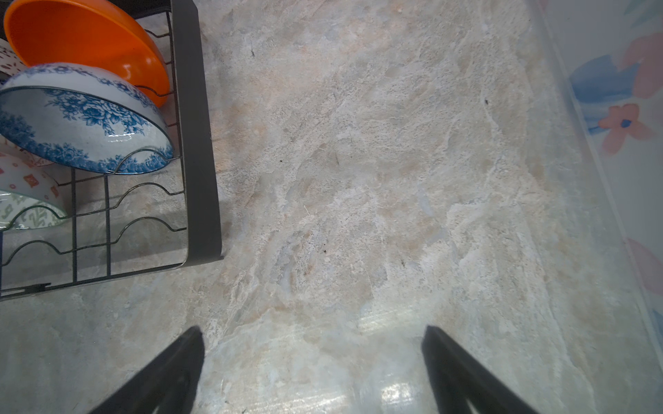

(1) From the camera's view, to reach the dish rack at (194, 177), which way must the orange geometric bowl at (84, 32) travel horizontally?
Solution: right
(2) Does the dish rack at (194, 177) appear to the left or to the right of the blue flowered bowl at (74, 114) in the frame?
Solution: right
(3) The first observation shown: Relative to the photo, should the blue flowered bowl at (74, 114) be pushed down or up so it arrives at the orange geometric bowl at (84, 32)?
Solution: up
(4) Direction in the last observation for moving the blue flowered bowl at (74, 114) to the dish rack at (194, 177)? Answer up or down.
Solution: down
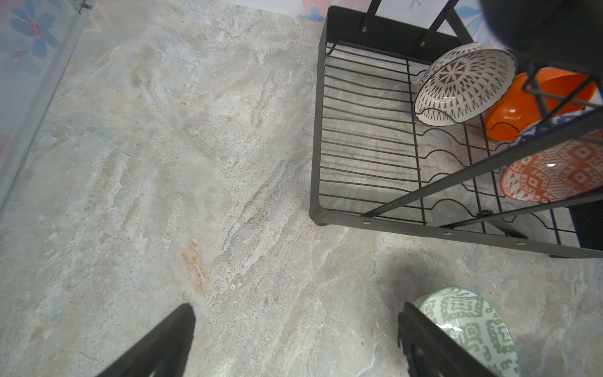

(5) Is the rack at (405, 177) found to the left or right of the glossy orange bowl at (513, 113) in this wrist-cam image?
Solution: left
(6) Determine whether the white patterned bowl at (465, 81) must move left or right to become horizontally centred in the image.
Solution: left
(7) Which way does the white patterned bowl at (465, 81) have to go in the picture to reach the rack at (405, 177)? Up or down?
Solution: down
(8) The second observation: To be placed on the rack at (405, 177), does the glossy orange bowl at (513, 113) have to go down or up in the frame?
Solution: down
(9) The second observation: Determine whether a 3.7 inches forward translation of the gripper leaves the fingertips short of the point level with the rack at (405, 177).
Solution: yes
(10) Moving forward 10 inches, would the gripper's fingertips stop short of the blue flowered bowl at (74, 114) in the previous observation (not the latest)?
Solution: no
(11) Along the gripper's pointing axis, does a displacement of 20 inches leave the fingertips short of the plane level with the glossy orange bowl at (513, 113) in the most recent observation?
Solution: no
